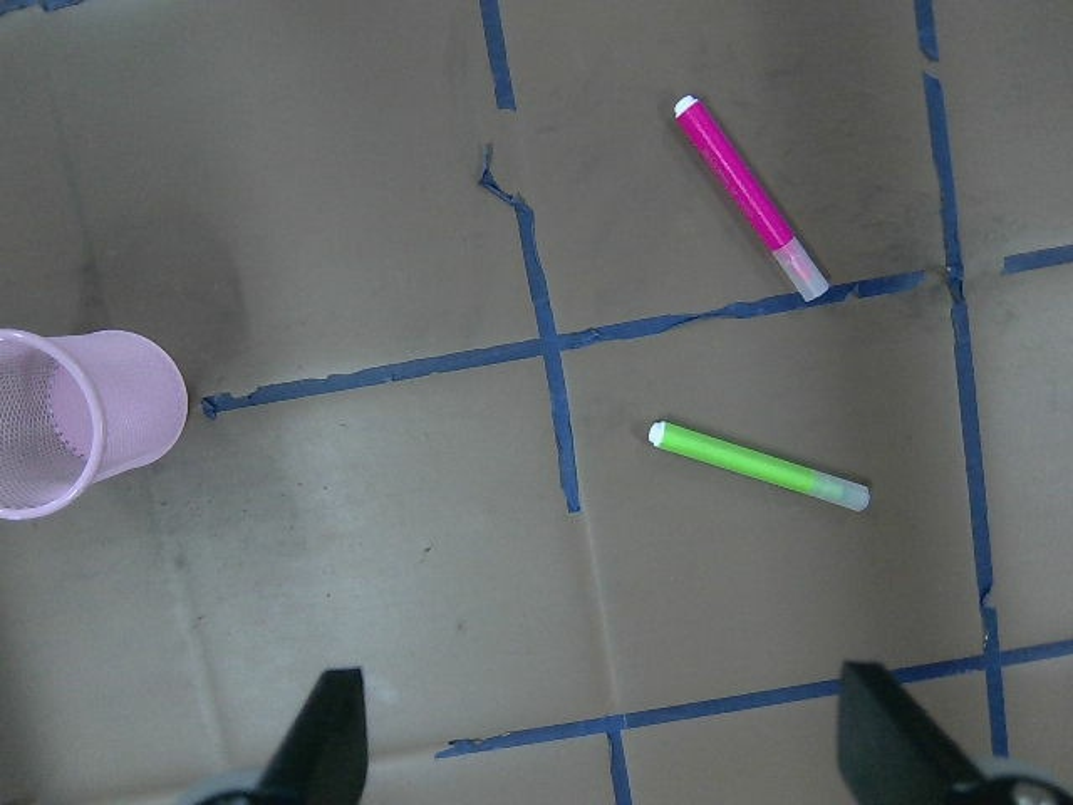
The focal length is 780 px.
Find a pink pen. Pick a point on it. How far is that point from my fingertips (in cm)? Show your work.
Where the fingertips would meet: at (598, 689), depth ≈ 16.0 cm
Pink pen: at (698, 124), depth ≈ 42.8 cm
Forward = object depth − fingertip depth = 42.8 − 16.0 = 26.8 cm
Right of the fingertips ≈ 7.3 cm
Down from the fingertips ≈ -21.1 cm
Straight-line distance = √(forward² + right² + down²) = √(26.8² + 7.3² + (-21.1)²) = 34.9 cm
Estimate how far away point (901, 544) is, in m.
0.468
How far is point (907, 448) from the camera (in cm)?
46.1
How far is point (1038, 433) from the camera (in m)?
0.459
